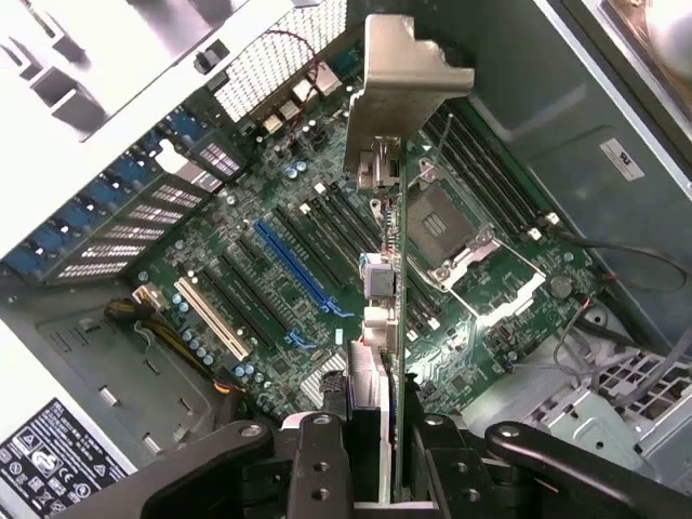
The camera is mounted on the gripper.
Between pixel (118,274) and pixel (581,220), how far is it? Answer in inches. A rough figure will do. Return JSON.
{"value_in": 15}
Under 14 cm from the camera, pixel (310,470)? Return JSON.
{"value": true}
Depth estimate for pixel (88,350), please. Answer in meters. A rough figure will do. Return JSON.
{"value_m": 0.26}
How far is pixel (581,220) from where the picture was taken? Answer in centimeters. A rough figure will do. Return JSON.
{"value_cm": 35}
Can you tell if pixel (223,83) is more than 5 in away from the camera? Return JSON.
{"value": true}
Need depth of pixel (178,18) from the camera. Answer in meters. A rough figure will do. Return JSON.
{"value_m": 0.37}
